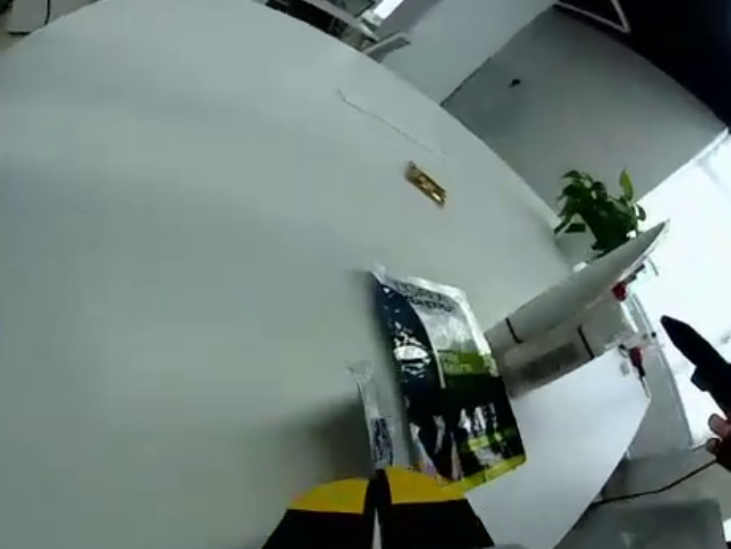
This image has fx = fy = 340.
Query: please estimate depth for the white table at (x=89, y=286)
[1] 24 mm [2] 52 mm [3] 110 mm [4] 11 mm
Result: [3] 110 mm
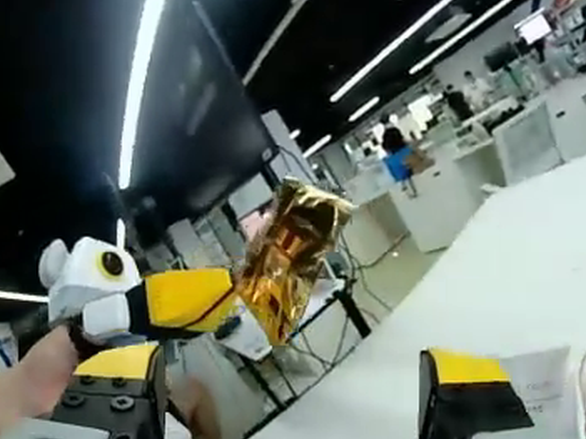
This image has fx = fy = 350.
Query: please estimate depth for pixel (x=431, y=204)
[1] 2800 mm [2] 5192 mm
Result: [1] 2800 mm
